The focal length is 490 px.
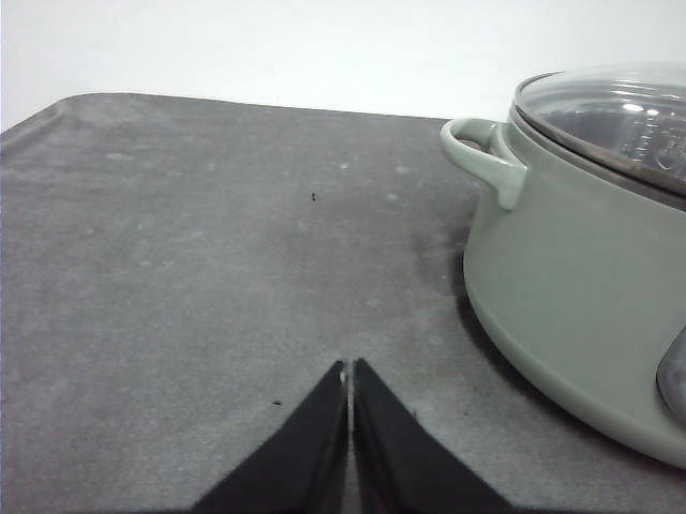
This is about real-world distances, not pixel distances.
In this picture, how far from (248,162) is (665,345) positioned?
0.437 m

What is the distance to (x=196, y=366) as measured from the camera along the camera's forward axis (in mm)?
277

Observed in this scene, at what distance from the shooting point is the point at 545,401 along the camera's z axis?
275 mm

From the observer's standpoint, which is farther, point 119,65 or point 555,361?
point 119,65

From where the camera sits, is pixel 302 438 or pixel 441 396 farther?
pixel 441 396

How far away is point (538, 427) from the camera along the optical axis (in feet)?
0.851

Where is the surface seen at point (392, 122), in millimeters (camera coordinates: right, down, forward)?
(52, -192, 699)

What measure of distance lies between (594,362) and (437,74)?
1.861ft

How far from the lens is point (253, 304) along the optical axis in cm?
32.7

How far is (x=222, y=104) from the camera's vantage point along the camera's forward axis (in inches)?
27.69

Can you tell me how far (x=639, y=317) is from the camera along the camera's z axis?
0.201 metres

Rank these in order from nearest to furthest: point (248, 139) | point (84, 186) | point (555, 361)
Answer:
point (555, 361) < point (84, 186) < point (248, 139)

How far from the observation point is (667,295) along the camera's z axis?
0.191 metres

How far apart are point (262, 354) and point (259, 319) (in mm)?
32

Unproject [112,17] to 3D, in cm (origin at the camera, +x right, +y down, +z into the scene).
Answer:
(-32.3, -31.5, 64.6)

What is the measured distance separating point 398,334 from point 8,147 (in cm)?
46.7

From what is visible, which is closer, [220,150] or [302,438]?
[302,438]

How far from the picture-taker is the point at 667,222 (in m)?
0.185

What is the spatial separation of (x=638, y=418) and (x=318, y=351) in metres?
0.168

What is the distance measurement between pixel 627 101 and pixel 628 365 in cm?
21.7

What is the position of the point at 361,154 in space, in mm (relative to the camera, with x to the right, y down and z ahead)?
(6, -121, 581)

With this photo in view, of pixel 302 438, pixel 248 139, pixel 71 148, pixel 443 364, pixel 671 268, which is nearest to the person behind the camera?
pixel 302 438

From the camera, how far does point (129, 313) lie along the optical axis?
31.0 cm
